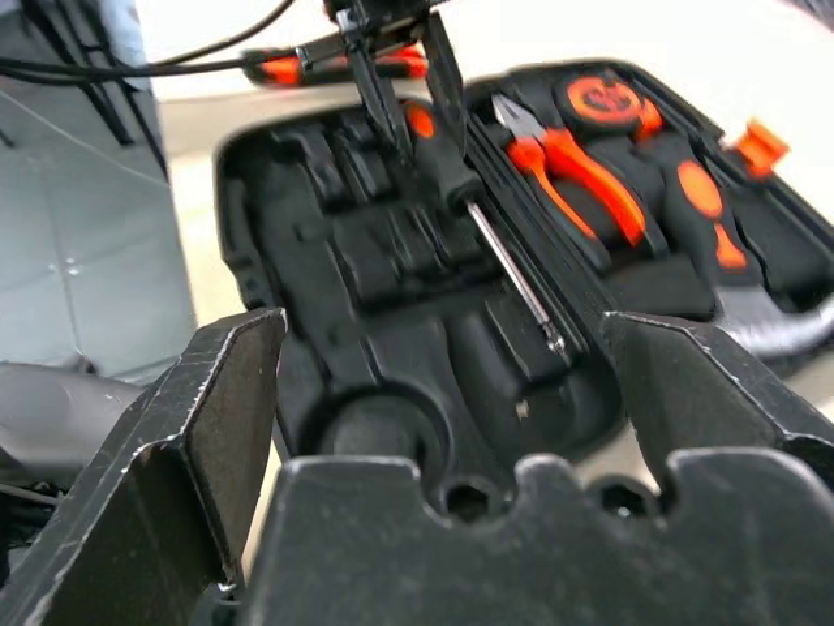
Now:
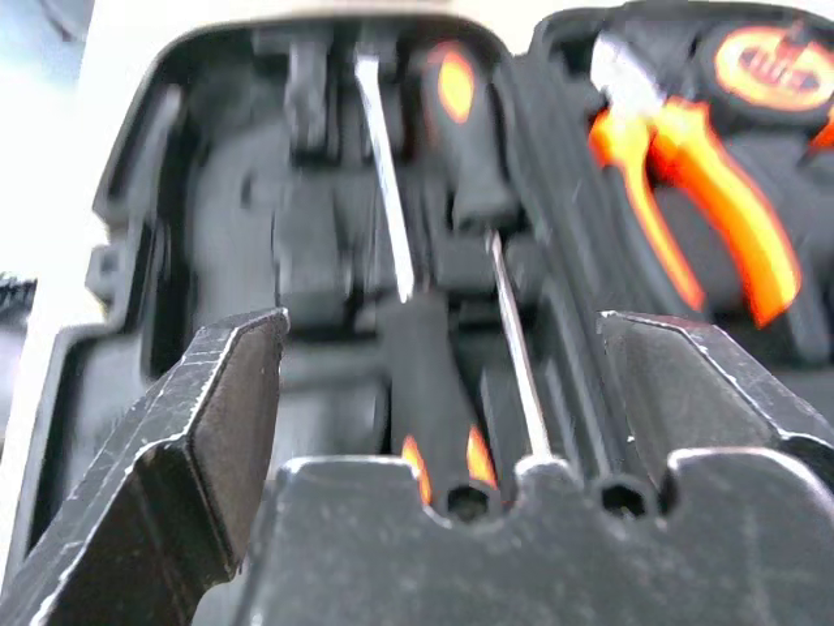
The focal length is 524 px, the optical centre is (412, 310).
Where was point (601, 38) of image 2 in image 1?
[494, 98]
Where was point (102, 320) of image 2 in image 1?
hidden
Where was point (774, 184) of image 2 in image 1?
[620, 166]
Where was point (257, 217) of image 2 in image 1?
[312, 247]
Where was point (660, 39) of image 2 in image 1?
[530, 93]
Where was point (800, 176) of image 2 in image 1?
[633, 159]
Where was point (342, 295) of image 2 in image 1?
[394, 276]
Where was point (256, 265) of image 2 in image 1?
[324, 276]
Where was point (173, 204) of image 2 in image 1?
[259, 249]
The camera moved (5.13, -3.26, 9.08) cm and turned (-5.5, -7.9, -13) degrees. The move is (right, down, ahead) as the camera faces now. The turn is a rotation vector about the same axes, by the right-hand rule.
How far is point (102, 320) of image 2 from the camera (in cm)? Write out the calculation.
In image 1: hidden, so can't triangulate
Estimated depth ~ 14.0 cm
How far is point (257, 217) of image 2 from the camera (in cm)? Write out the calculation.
In image 1: (312, 247)
Lens distortion: small
Corrected for the turn = (312, 247) rotated by (5.5, 7.9, 13) degrees = (406, 184)
Parallax in x = 406 - 257 = 149 px
Pixels from centre = 406 - 412 = -6 px
Depth = (focal length * move right - pixels from centre * move ahead) / parallax = (524 * 5.13 - (-6) * 9.08) / 149 = (2688.12 - (-54.48)) / 149 = 2742.6 / 149 = 18.4 cm
